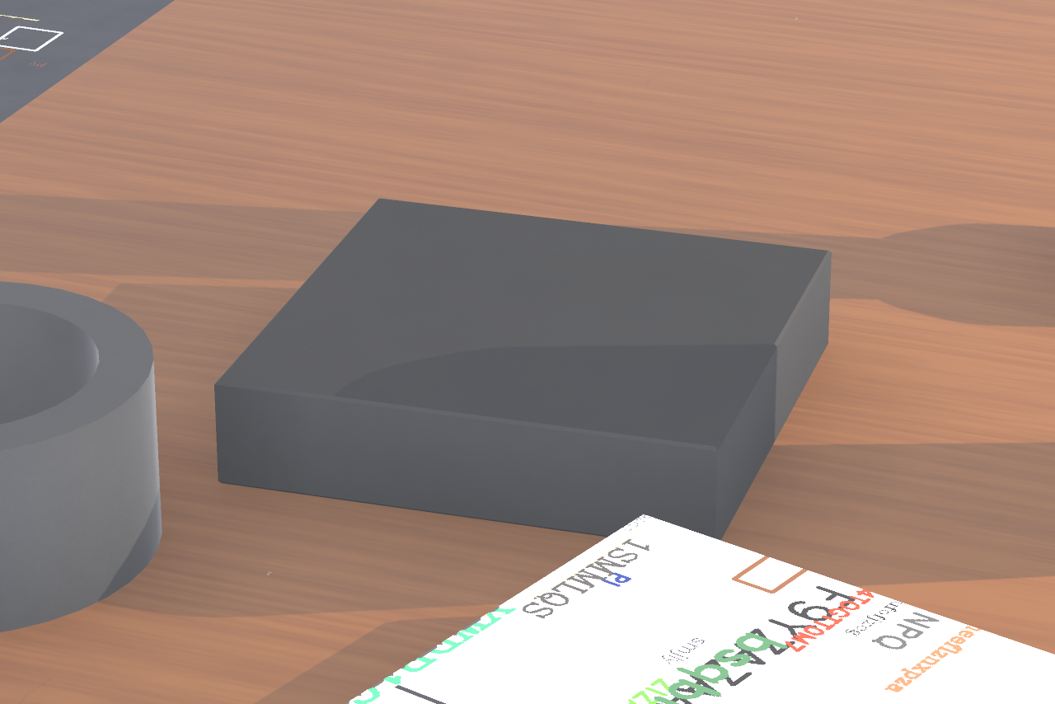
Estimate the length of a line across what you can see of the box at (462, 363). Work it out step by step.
True size ≈ 14.6 cm
Edges: (253, 339), (795, 402)
Size in pixels = sqrt((795 - 253)^2 + (402 - 339)^2) = 546 px
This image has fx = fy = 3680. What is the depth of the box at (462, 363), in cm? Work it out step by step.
Distance = focal length * true size / size in pixels = 3680 * 14.6 / 546 = 98.4 cm
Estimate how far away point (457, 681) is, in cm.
80.8
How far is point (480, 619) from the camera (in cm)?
83.3
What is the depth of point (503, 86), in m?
1.21
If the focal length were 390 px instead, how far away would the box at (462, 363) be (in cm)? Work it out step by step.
Distance = focal length * true size / size in pixels = 390 * 14.6 / 546 = 10.4 cm
